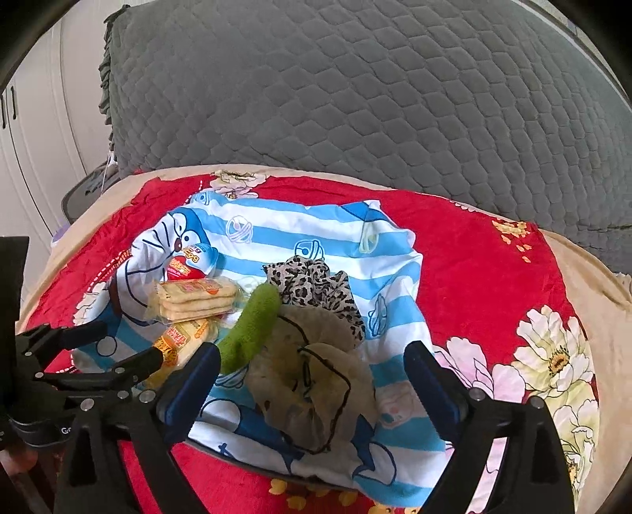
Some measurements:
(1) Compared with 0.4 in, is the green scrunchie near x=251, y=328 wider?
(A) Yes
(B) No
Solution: A
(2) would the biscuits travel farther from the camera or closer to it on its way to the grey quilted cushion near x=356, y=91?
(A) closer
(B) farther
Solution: B
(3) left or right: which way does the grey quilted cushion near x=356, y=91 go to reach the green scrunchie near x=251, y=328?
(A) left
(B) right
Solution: A
